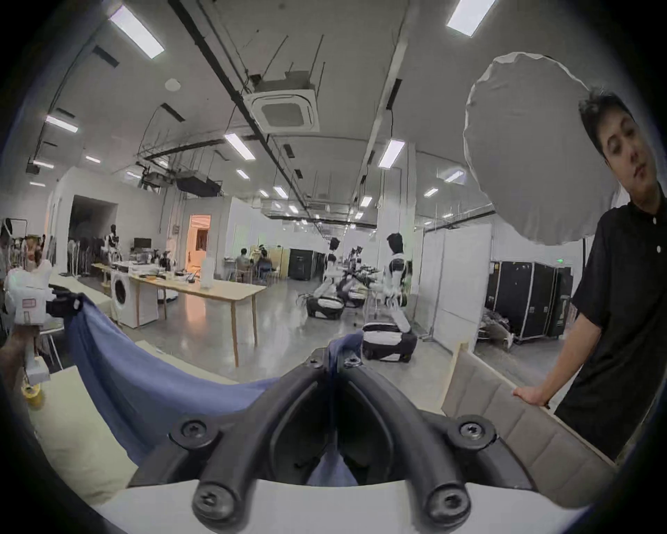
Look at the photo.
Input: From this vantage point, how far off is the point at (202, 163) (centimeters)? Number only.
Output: 593.9
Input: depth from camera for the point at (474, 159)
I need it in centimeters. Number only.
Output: 76.0
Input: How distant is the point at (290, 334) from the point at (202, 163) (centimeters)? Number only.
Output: 746.6
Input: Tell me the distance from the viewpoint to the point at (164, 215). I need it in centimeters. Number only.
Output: 552.8
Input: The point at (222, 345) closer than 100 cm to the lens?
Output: no
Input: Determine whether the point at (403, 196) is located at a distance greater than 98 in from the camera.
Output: yes
